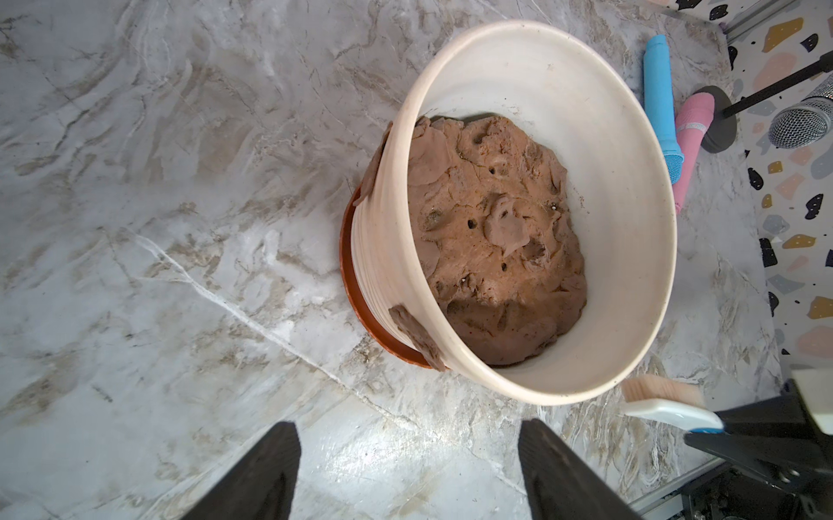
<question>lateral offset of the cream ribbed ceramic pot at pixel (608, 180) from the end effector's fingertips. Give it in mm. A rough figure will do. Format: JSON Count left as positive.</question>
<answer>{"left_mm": -154}</answer>
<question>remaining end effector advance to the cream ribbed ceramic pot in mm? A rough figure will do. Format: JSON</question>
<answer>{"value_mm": 170}</answer>
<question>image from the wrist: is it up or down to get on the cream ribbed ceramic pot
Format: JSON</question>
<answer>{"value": "up"}</answer>
